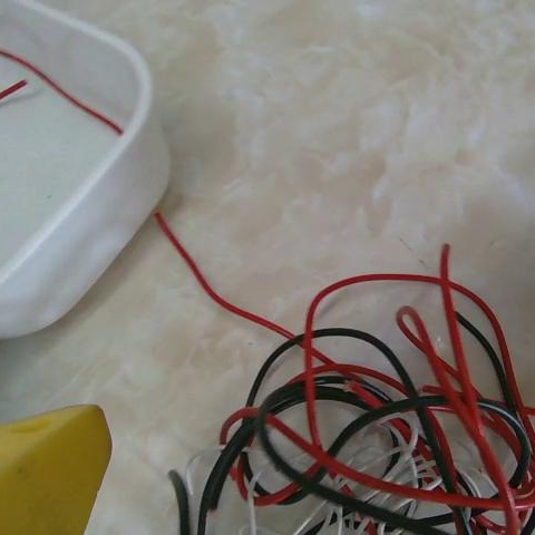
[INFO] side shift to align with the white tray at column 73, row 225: left 105 millimetres
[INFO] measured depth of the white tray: 181 millimetres
